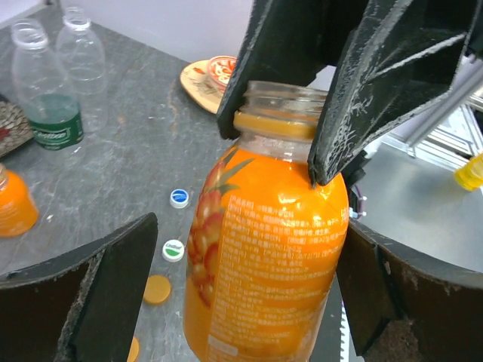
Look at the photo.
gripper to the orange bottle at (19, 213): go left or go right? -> Left.
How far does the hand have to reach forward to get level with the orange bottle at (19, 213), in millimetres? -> 127 mm.
